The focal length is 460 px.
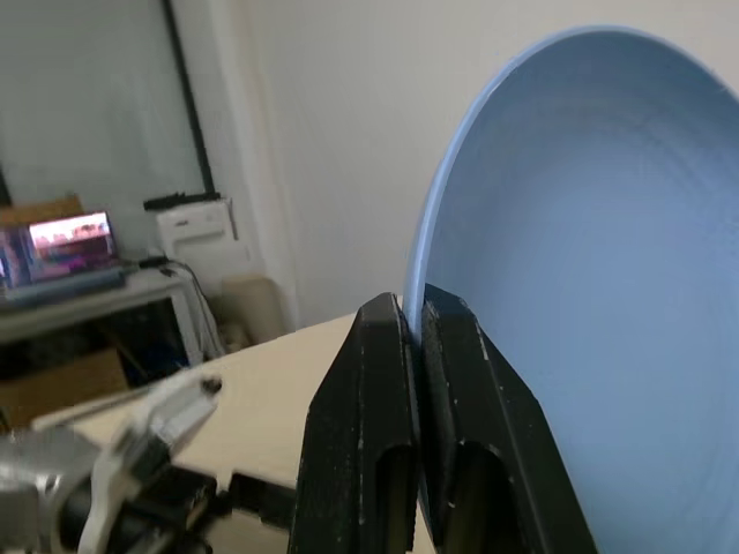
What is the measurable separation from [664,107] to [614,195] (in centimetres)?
3.5

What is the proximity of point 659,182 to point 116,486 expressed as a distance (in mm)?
264

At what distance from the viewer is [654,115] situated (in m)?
0.153

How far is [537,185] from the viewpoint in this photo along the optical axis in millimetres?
135

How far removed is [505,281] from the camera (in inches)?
5.00

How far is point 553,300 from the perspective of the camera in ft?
0.442

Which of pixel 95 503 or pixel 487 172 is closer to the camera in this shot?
pixel 487 172

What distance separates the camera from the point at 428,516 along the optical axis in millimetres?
78

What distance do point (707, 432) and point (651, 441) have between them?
0.024 metres

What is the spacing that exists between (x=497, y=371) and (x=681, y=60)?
13.6 cm

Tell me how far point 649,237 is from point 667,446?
0.069 meters

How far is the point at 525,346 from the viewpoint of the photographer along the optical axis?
0.414 feet

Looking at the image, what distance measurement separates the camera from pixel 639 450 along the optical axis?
14.1cm

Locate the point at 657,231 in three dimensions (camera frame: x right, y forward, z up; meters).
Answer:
(0.103, 0.159, 0.016)

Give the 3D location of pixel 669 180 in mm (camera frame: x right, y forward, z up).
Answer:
(108, 161, 34)

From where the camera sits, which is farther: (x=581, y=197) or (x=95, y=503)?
(x=95, y=503)

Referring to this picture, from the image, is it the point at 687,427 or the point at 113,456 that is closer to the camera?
the point at 687,427

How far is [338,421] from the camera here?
6.4cm

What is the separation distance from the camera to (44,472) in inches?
8.60

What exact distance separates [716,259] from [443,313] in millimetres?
144

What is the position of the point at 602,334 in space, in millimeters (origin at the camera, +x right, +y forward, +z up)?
(74, 142, -18)
